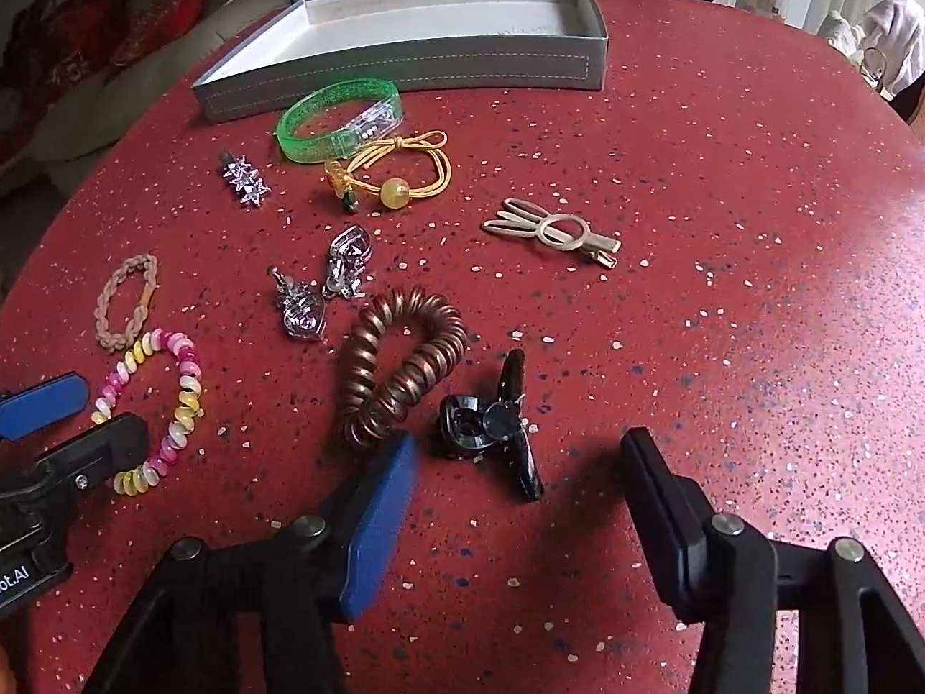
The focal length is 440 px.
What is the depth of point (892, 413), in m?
0.13
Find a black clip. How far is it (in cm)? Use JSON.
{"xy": [473, 426], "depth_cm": 11.6}
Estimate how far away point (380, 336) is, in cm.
15.0
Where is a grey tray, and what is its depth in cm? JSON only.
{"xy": [521, 6], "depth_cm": 34.0}
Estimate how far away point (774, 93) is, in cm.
25.9
